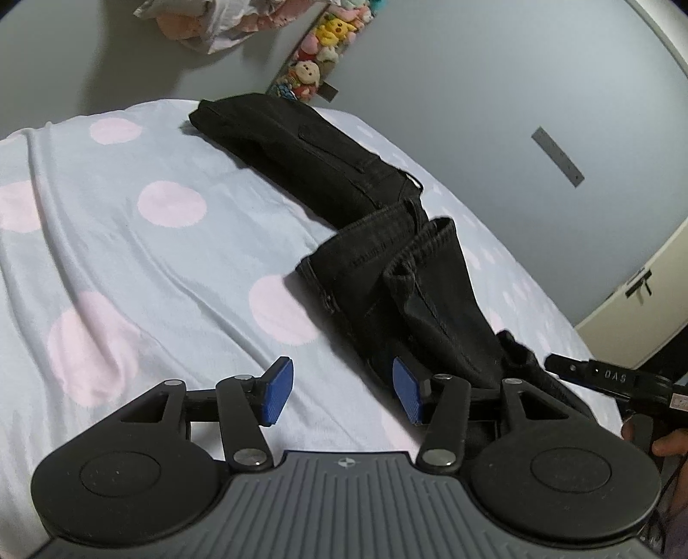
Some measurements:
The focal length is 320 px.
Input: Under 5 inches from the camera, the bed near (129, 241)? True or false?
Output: false
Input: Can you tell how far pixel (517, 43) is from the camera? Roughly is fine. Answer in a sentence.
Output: The z-distance from the camera to pixel (517, 43) is 48 inches.
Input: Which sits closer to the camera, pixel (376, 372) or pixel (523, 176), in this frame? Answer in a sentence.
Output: Comparing pixel (376, 372) and pixel (523, 176), the smaller distance from the camera belongs to pixel (376, 372).
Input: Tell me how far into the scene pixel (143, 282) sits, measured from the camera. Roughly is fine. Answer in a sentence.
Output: Relative to the camera, pixel (143, 282) sits at a depth of 7 inches.
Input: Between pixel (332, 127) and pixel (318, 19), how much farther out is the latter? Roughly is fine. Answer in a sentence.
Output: The difference in camera distance, pixel (318, 19) minus pixel (332, 127), is 36 inches.
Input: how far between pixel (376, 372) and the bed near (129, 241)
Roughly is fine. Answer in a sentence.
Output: The direct distance between pixel (376, 372) and the bed near (129, 241) works out to 9 inches.
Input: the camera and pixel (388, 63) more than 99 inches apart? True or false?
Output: false
